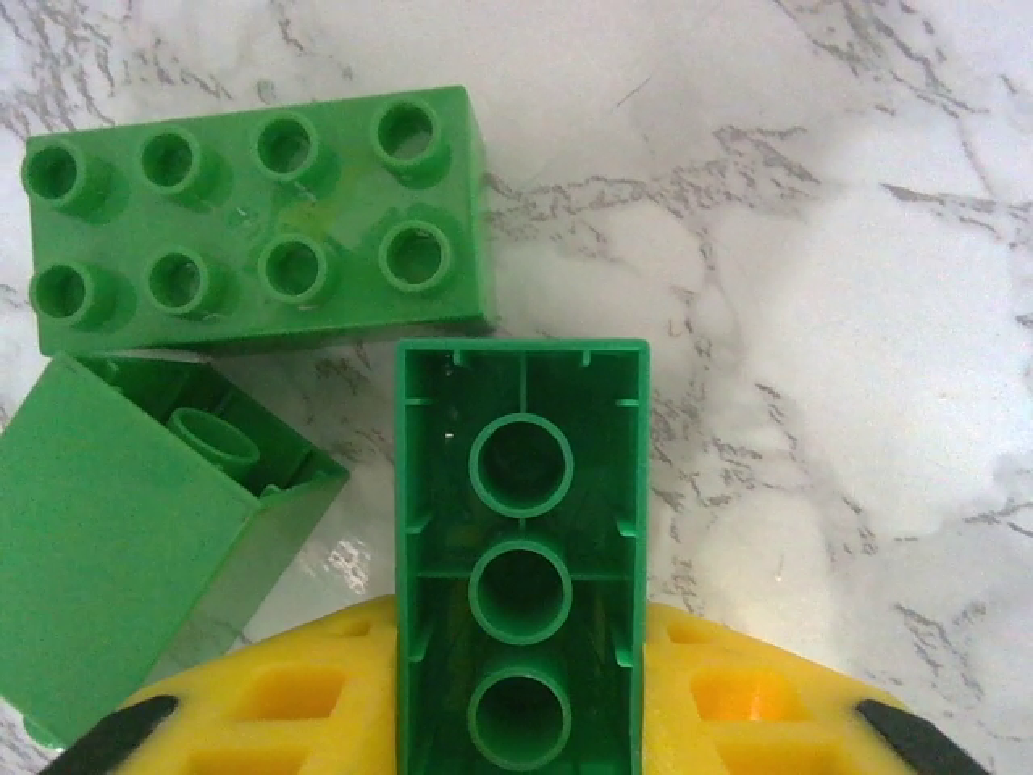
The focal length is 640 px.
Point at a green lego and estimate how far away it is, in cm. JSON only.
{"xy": [507, 483], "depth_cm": 8.7}
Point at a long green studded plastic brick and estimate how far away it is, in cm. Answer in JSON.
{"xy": [158, 504], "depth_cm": 7.4}
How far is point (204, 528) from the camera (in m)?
0.074
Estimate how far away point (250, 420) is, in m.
0.103
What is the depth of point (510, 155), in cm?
10.3
